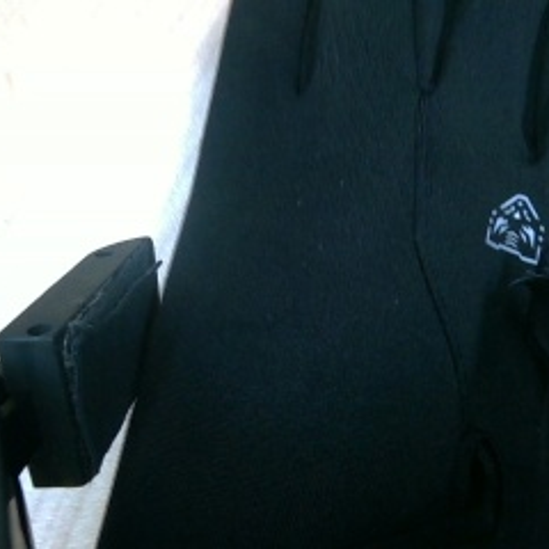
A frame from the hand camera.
Input: Estimate, in the real 3D scene, the distance from the dark fabric near x=357, y=419 to the small white logo near x=515, y=229. [millimeters] Format: JSON
Output: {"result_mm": 55}
Input: What does the small white logo measure across? [millimeters] Format: JSON
Output: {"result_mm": 13}
Input: What is the depth value of the dark fabric near x=357, y=419? [millimeters] Format: JSON
Output: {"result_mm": 99}
